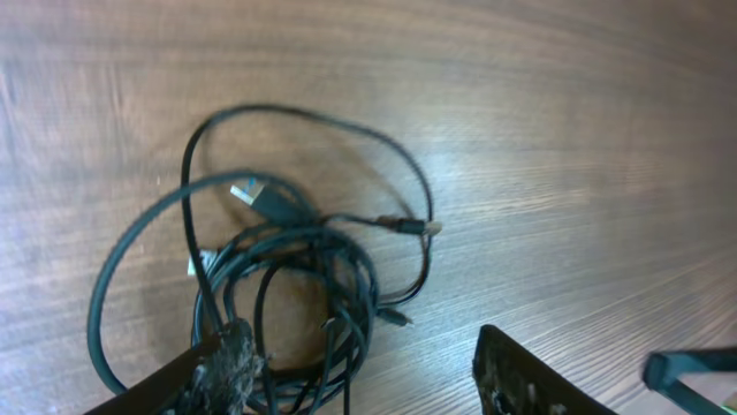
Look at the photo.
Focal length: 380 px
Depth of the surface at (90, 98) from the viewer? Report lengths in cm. The camera is 15.8 cm from the surface at (90, 98).
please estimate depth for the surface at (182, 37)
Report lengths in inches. 6.8 in.
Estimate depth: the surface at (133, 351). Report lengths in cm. The depth is 17.6 cm.
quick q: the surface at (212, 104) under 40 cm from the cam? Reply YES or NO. YES
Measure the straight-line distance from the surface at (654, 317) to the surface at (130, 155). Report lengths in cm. They're about 57.1 cm apart.
